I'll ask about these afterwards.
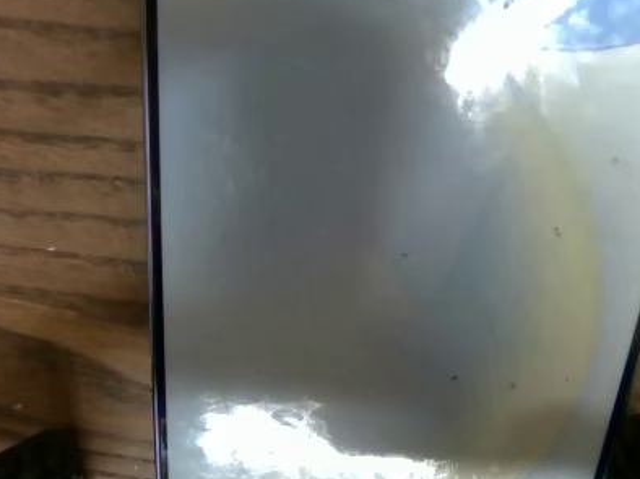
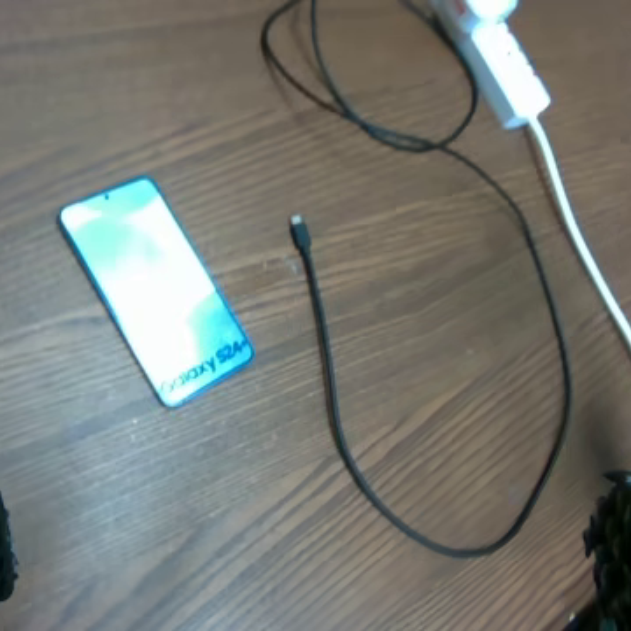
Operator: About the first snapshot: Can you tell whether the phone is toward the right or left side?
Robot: right
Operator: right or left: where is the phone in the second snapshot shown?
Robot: left
